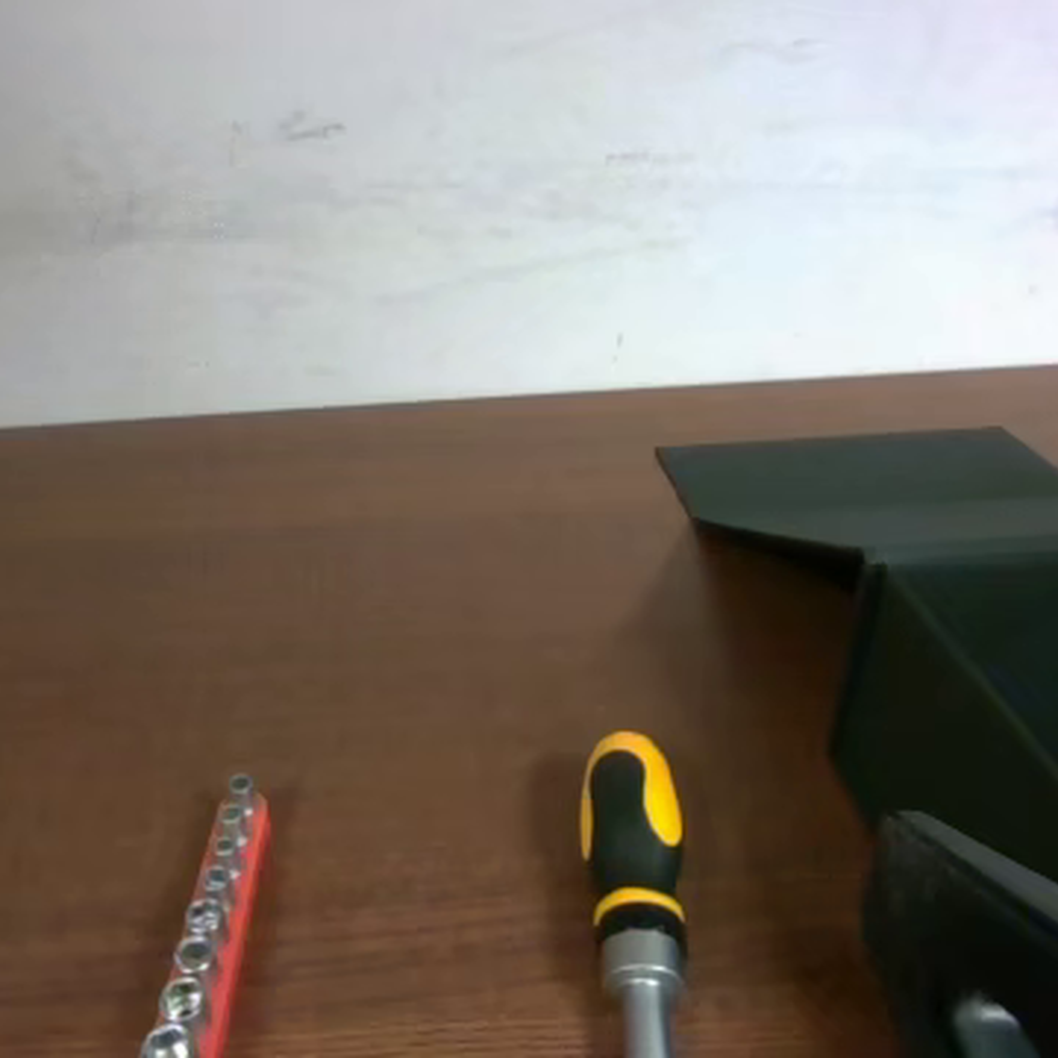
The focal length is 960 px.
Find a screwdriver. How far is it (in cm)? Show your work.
Location: (630, 794)
Endpoints: (593, 896), (673, 893)
Size in the image = √((673 − 593)² + (896 − 893)²) = 80 px
Real size ≈ 2.2 cm
Depth = focal length × real size ÷ size in the image = 960 × 2.2 ÷ 80 = 26.4 cm
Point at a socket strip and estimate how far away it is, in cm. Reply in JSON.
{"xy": [204, 968], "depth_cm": 25.3}
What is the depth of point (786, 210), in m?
0.572
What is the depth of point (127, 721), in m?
0.369
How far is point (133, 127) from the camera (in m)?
0.529
